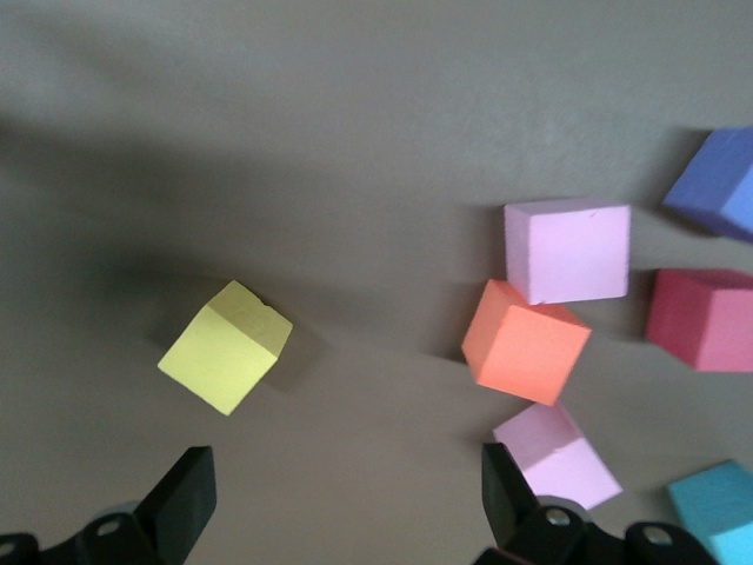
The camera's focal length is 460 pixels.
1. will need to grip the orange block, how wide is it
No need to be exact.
I'd say 3 inches.
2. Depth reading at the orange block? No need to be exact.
Roughly 12 inches.
